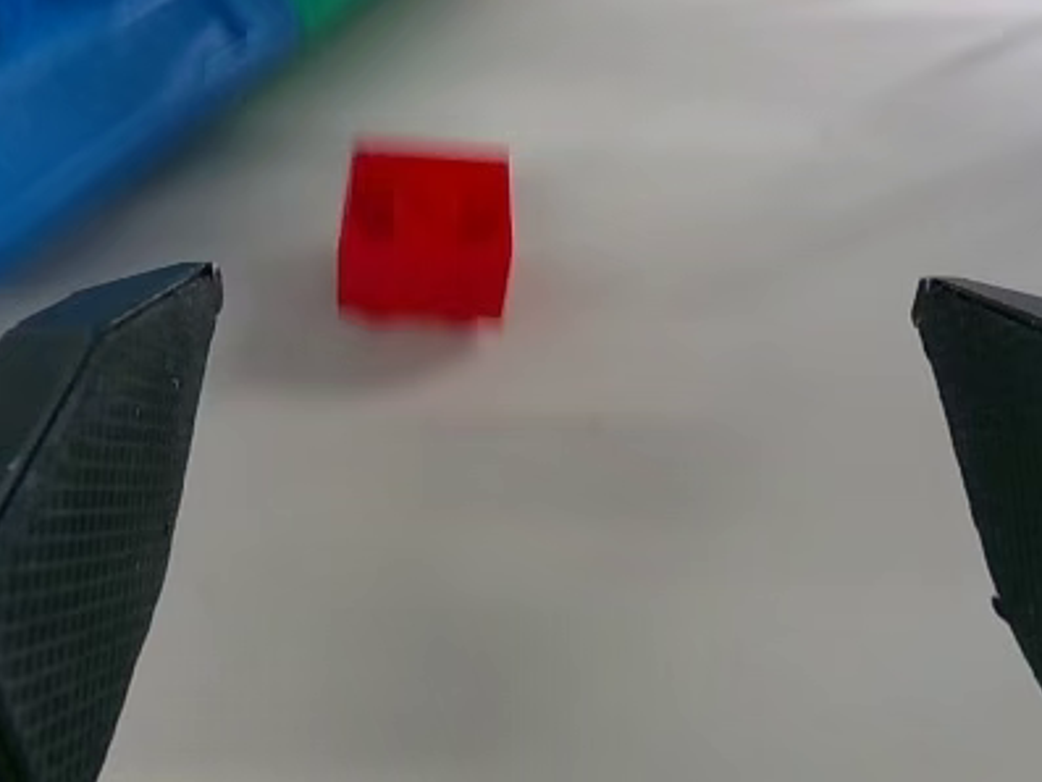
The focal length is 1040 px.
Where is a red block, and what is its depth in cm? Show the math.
Position in the image: (426, 221)
Endpoints: (422, 318), (429, 150)
Size in pixels = √((429 − 422)² + (318 − 150)²) = 168 px
Actual size ≈ 3.3 cm
Depth = focal length × actual size ÷ size in pixels = 1040 × 3.3 ÷ 168 = 20.4 cm
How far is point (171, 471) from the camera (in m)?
0.088
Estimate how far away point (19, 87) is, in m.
0.169
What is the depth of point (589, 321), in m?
0.204
